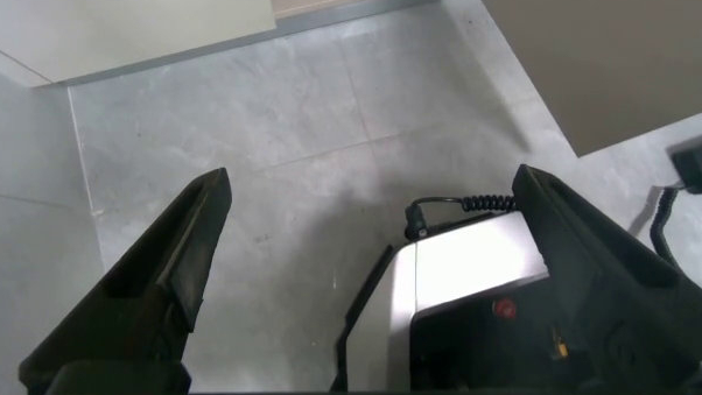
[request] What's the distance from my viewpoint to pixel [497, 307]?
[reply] 49.1 cm
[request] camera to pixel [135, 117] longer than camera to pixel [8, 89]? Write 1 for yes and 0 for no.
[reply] 1
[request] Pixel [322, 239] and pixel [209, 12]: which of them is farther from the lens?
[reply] pixel [322, 239]
